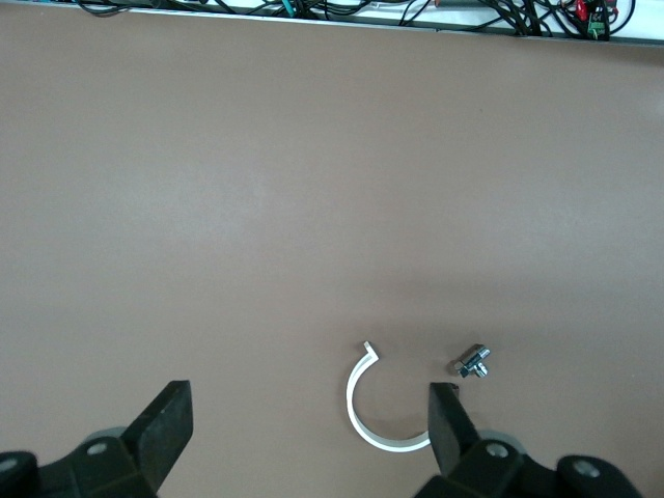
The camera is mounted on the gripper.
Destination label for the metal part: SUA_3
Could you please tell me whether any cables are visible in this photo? Yes, there are dark cables along the top edge of the photo.
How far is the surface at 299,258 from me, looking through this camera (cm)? 62.5 centimeters.
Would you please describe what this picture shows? A plain beige-brown surface holds a white curved piece and a small shiny metal part, with black gripper fingers at the bottom and tangled cables along the top edge.
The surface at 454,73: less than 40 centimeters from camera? No.
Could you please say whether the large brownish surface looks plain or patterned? The surface looks plain, with no obvious pattern.
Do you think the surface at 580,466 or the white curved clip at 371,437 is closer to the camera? The surface at 580,466.
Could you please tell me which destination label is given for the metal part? The destination label given for the metal part is SUA_3.
